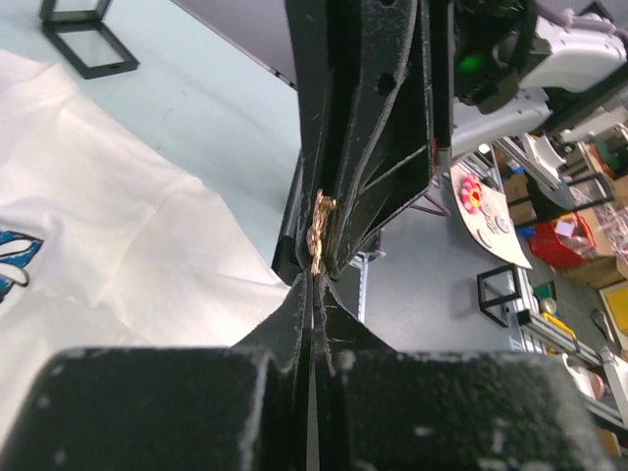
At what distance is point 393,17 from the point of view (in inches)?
5.93

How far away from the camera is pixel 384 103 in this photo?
0.519 feet

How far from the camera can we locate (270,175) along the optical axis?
50.4 centimetres

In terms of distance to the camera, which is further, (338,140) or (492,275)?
(492,275)

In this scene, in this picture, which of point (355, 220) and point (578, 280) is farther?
point (578, 280)

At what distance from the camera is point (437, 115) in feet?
0.64

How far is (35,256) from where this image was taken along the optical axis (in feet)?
0.96

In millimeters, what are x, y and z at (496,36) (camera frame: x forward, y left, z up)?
(249, -117, 132)

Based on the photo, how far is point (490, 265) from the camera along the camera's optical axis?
76.3cm

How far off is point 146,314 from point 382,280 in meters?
0.32

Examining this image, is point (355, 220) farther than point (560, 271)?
No

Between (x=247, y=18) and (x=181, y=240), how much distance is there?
0.44 metres

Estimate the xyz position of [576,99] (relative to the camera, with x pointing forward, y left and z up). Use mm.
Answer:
(444, -303, 162)

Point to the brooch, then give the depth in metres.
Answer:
(319,235), 0.162 metres

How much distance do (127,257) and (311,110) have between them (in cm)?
24.5

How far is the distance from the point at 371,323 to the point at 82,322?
1.047 feet

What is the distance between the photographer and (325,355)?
0.243 ft

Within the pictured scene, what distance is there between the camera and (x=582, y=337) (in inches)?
122.30
